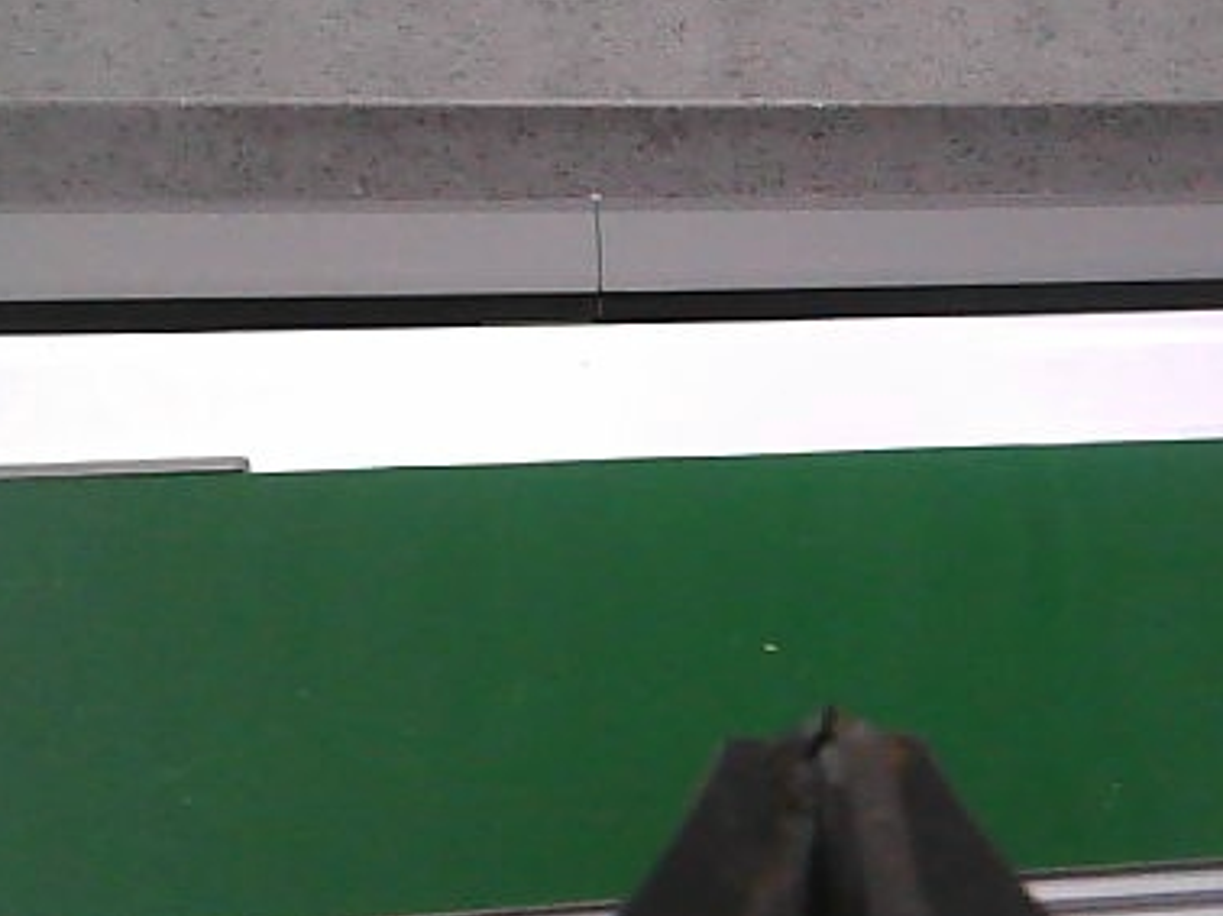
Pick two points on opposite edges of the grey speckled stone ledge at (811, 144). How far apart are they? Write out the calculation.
Real size: about 3.5 cm
Opposite edges: (811, 109), (812, 200)
Apparent size = sqrt((812 - 811)^2 + (200 - 109)^2) = 91 px
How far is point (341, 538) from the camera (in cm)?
42.1
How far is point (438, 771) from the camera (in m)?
0.36
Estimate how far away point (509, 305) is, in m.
0.62
